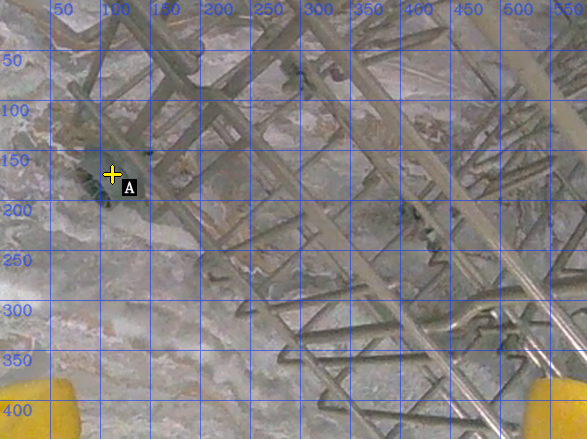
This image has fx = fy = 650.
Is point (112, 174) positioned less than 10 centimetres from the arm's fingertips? No
